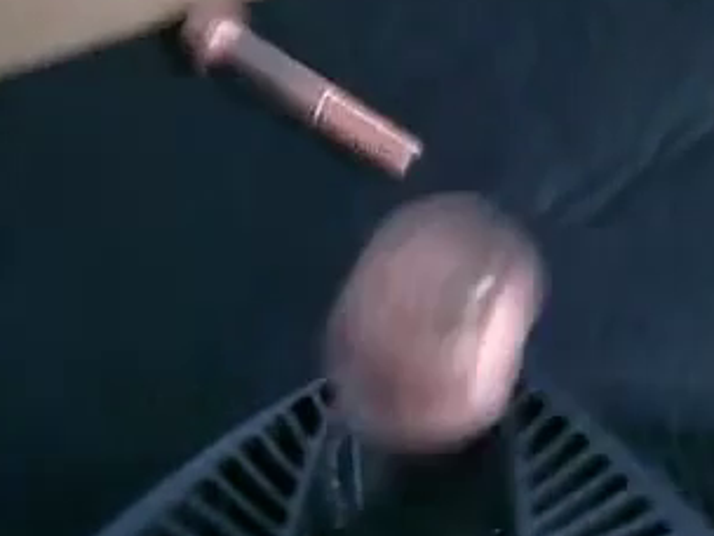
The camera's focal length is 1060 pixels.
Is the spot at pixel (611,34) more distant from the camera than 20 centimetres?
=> Yes
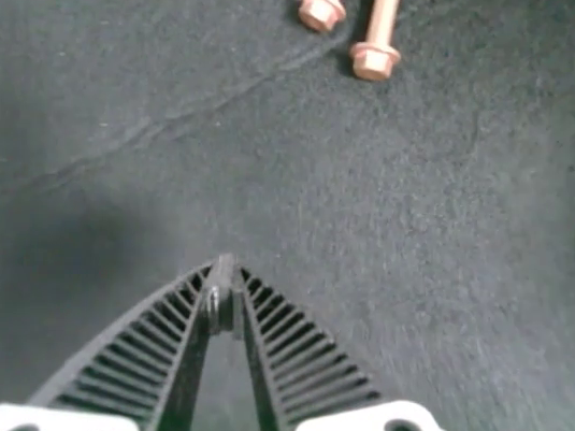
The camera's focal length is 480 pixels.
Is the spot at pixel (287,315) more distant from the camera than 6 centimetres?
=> Yes
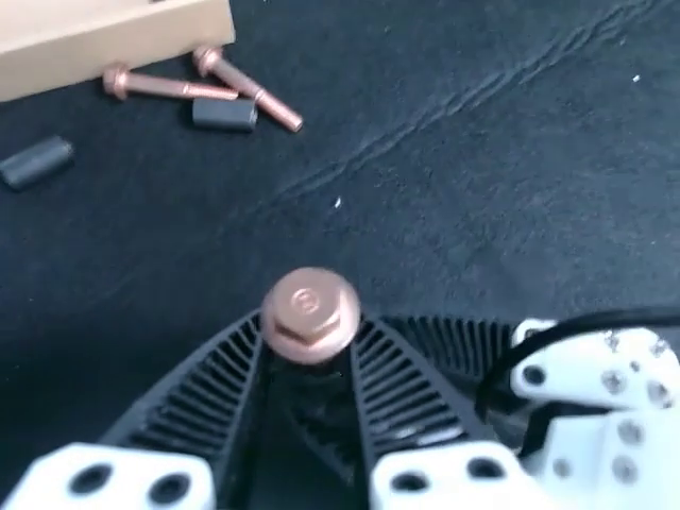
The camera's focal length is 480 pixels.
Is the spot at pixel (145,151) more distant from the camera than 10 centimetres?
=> Yes
